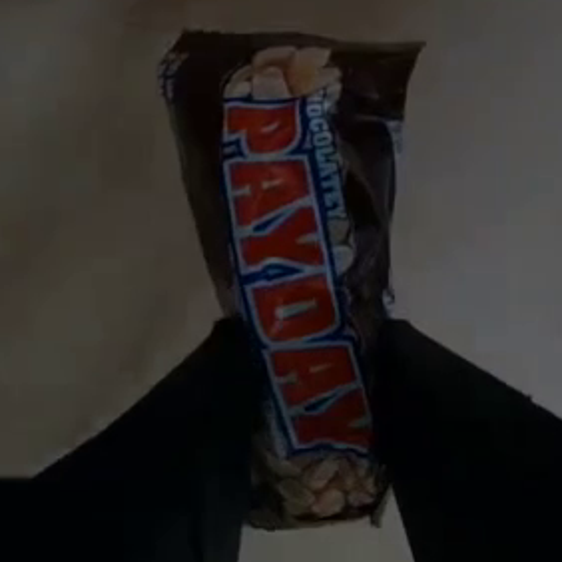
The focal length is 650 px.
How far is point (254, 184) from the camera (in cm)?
9.2
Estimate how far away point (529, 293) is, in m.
0.20
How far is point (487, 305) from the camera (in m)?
0.19
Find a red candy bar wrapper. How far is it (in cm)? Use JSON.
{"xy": [283, 100], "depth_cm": 9.2}
